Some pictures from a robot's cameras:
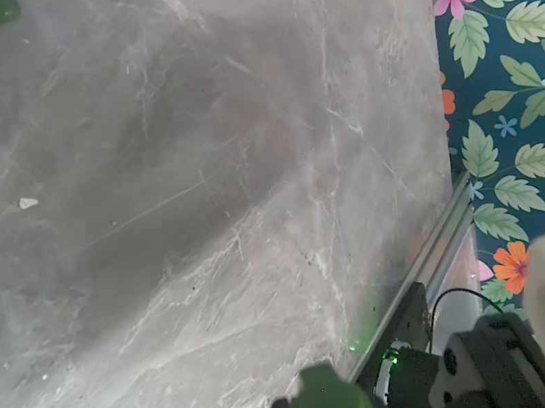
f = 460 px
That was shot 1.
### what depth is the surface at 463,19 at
52.7 centimetres.

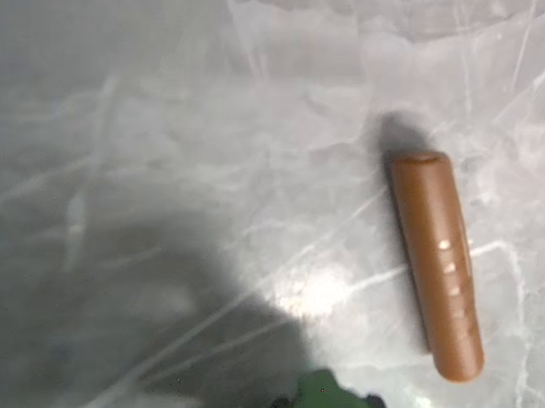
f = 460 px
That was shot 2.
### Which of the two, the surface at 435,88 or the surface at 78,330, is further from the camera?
The surface at 435,88.

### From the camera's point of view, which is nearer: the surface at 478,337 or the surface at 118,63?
The surface at 118,63.

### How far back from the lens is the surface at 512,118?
11.6 centimetres.

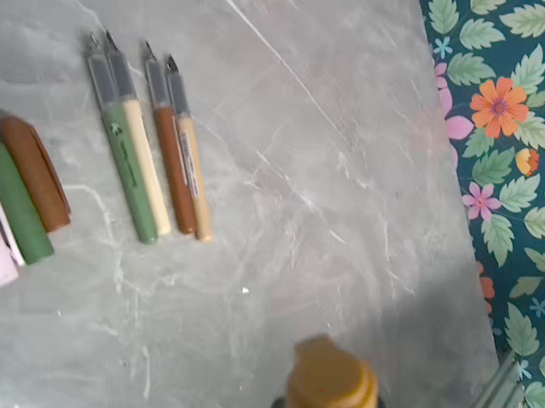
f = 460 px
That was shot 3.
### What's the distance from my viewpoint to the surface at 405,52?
61.0 centimetres.

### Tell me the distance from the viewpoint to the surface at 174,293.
31.0 centimetres.

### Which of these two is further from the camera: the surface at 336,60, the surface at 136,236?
The surface at 336,60.

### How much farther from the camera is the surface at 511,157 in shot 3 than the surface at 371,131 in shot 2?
57.8 centimetres.

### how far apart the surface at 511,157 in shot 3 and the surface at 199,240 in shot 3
55.6 centimetres.

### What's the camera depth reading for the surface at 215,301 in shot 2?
9.1 centimetres.

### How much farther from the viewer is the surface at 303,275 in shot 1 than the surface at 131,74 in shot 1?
11.1 centimetres.

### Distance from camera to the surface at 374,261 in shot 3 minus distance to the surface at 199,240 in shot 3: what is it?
15.1 centimetres.

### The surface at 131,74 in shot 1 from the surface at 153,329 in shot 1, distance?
10.7 centimetres.

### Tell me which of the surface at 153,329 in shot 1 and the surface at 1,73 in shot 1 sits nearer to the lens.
The surface at 1,73 in shot 1.

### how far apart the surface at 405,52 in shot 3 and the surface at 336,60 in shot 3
18.2 centimetres.

